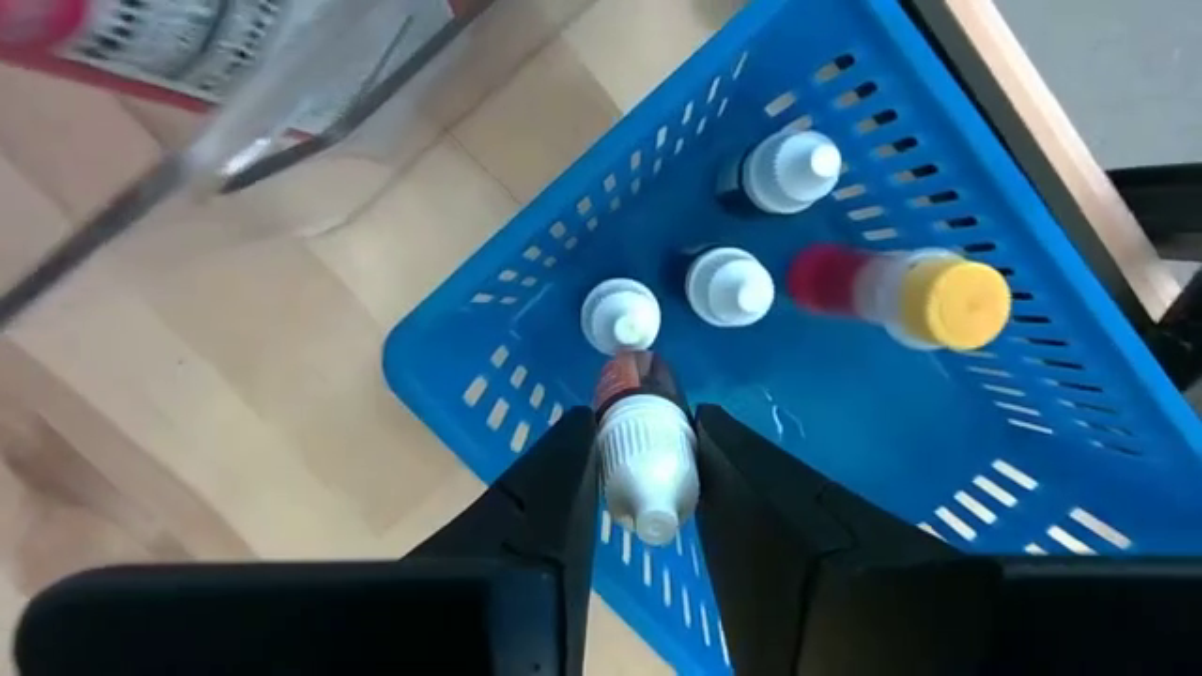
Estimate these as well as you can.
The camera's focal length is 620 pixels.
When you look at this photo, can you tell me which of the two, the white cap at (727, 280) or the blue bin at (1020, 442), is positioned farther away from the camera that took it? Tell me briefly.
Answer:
It's the blue bin.
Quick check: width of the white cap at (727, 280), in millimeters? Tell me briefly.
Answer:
That'd be about 20 millimeters.
